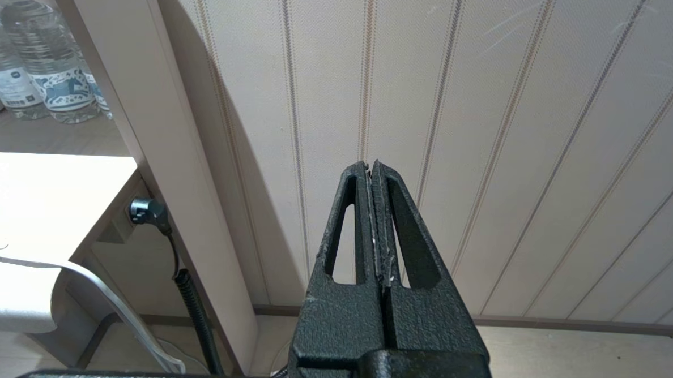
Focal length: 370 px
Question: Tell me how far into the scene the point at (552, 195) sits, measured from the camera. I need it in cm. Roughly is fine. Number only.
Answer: 65

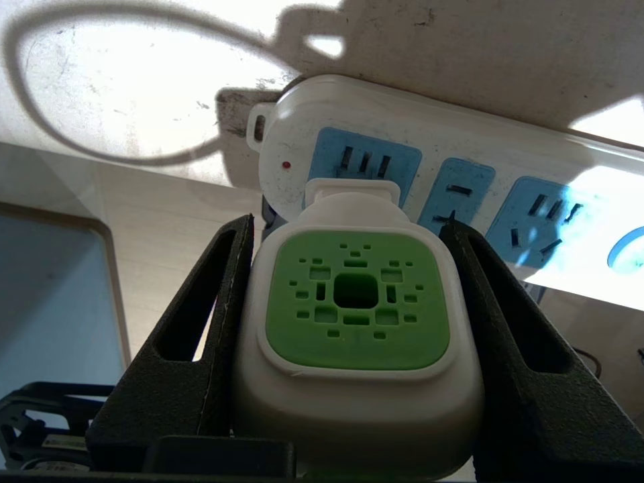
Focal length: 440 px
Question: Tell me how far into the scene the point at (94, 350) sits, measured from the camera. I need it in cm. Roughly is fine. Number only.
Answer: 123

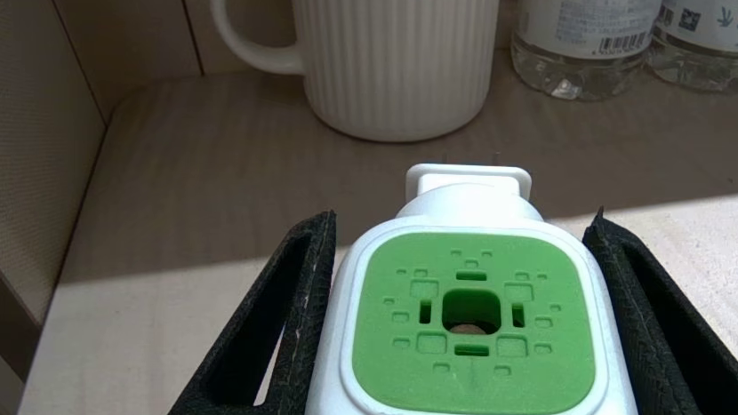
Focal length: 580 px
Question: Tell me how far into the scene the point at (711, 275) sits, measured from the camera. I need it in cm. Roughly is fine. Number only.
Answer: 20

